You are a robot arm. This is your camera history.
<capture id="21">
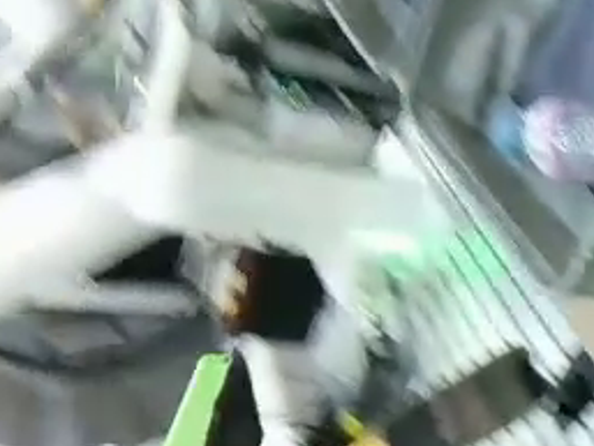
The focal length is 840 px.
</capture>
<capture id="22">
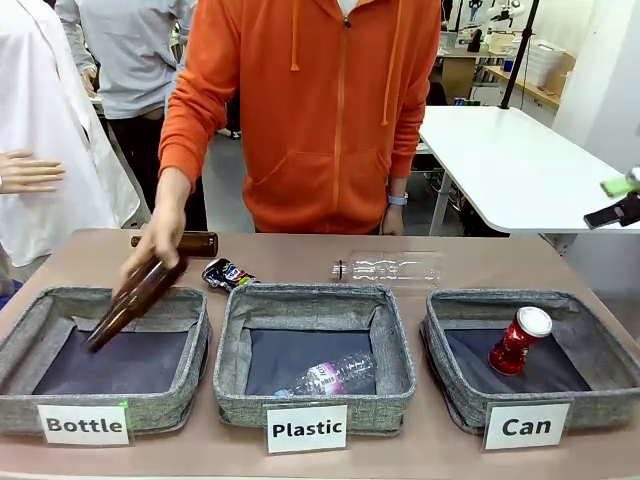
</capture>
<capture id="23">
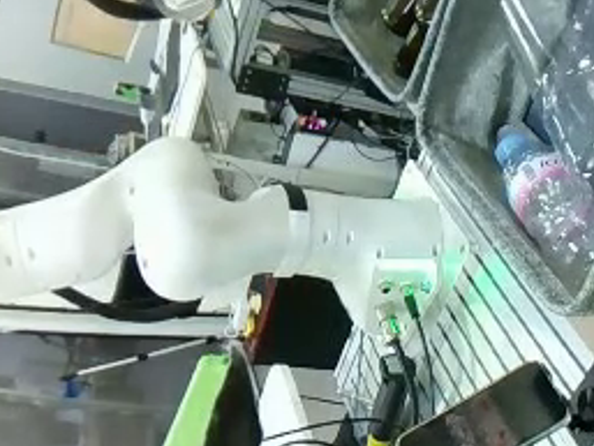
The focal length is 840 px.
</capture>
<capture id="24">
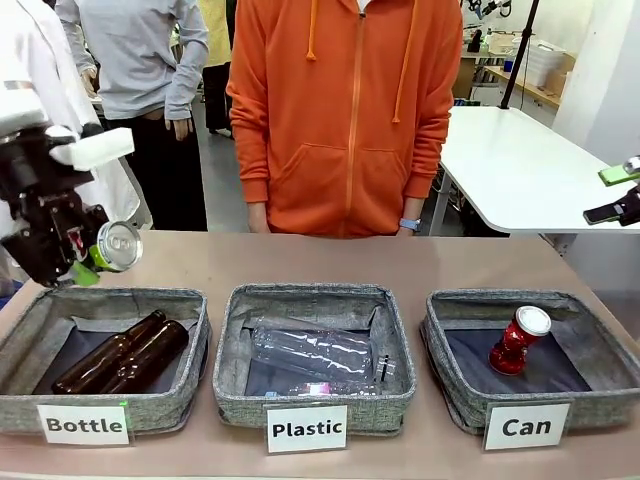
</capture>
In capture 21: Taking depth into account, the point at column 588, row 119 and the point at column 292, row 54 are 205.1 centimeters apart.
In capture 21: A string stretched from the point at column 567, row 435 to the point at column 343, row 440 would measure 42.7 centimeters.
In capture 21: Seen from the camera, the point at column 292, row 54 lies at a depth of 253.2 centimeters.
